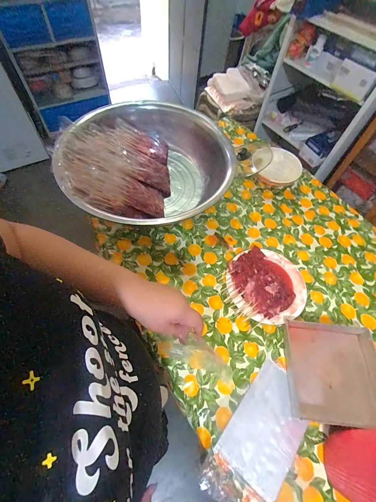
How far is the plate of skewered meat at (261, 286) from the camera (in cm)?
75.9
